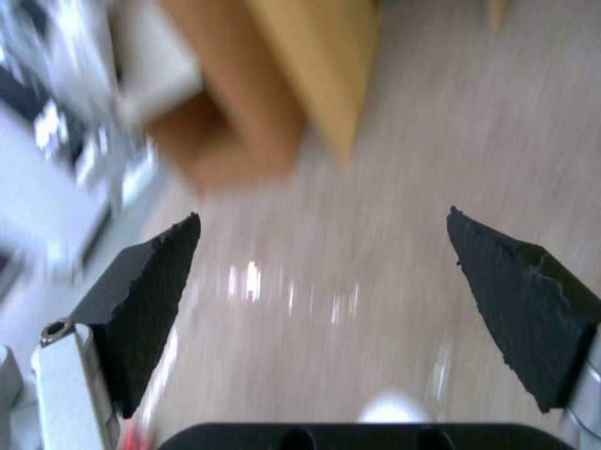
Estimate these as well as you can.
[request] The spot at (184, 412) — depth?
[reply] 0.645m
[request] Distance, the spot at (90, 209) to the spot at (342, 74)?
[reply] 1.343m
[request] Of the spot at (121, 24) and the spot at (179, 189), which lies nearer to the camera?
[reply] the spot at (121, 24)
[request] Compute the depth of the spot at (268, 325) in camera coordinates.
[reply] 0.606m
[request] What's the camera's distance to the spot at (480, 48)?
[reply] 0.591m
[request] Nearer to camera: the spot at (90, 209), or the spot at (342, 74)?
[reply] the spot at (342, 74)
